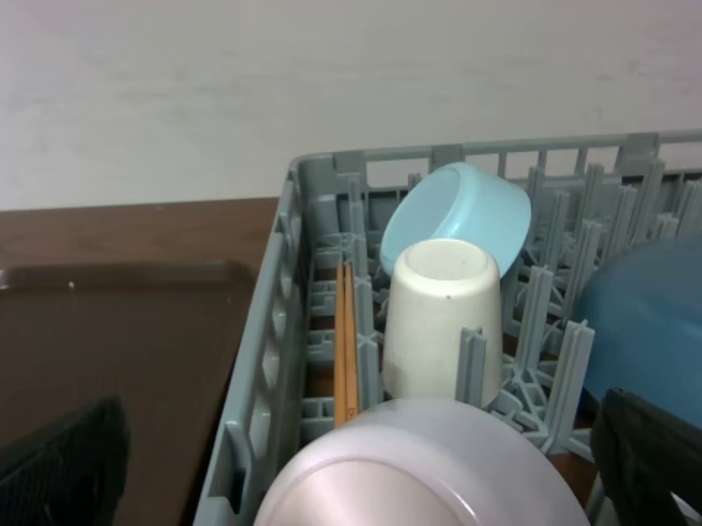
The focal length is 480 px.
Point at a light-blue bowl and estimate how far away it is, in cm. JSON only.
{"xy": [465, 205], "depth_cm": 30.4}
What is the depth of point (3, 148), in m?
0.605
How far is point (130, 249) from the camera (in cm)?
52.0
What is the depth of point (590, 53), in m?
0.523
